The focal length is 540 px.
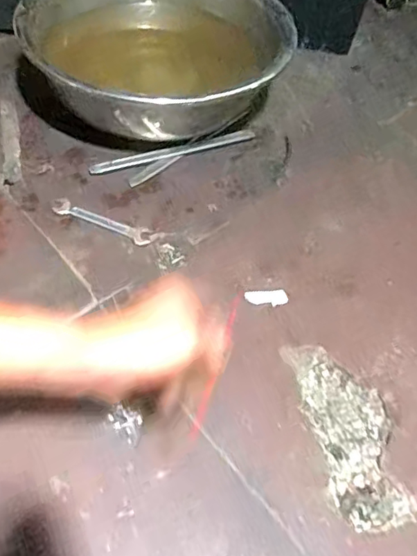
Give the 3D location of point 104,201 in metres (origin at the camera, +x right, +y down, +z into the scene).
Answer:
(-0.144, -0.107, 0.736)

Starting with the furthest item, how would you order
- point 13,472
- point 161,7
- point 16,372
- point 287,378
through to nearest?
1. point 161,7
2. point 287,378
3. point 13,472
4. point 16,372

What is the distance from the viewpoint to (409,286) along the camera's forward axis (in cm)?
71.7

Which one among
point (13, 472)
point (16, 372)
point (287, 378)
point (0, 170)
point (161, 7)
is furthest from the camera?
point (161, 7)

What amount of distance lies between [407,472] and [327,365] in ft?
0.408

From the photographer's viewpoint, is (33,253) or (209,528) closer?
(209,528)

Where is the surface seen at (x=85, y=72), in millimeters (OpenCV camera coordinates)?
(-209, -350, 866)

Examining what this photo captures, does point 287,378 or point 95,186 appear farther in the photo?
point 95,186

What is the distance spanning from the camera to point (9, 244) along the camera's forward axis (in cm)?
67.5

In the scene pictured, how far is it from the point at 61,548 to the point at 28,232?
0.357 metres

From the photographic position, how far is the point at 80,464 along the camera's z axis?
1.816 feet

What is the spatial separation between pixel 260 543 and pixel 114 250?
1.129 ft

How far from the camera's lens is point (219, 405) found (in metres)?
0.604

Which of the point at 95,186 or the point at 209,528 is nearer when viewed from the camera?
the point at 209,528

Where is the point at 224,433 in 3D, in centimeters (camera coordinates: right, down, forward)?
(1.3, 15.2, 58.8)

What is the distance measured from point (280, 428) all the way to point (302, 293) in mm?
166

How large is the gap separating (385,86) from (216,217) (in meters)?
0.497

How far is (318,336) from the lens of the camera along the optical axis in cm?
67.8

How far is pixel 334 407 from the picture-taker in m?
0.642

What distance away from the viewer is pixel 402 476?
2.005ft

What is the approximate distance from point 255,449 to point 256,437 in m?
0.012

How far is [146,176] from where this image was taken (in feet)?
2.518

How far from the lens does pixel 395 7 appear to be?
3.716ft
